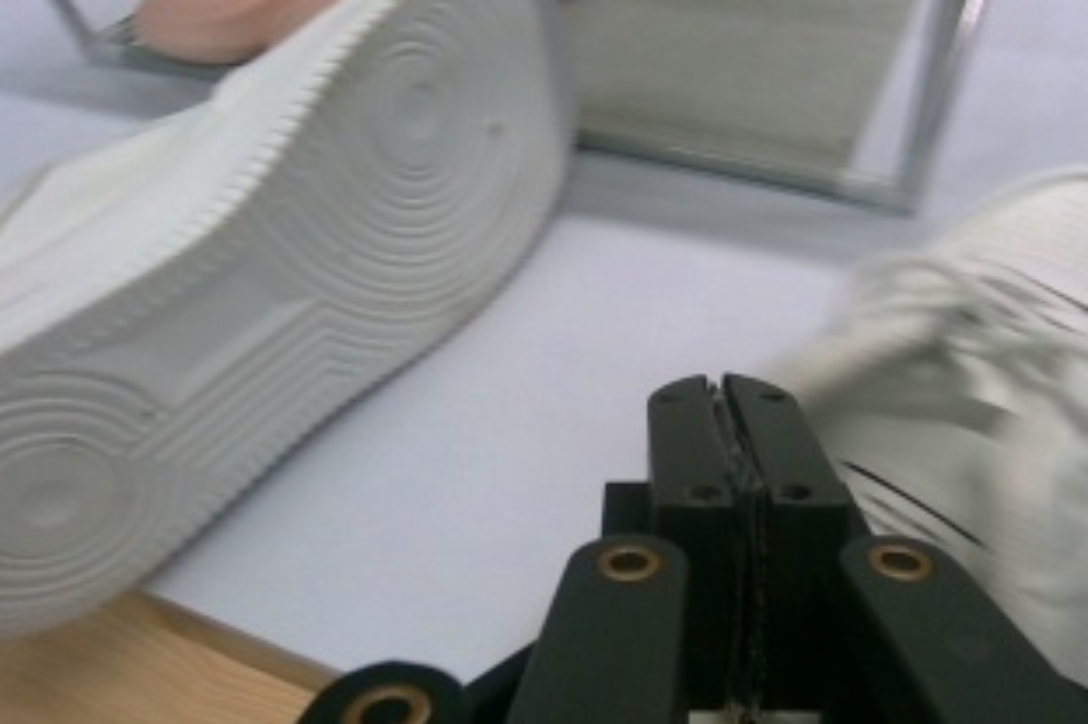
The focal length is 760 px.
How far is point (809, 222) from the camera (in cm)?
31.0
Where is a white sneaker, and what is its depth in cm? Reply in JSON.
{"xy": [239, 260], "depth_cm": 21.5}
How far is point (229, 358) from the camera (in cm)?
22.3
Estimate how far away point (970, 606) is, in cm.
6.6
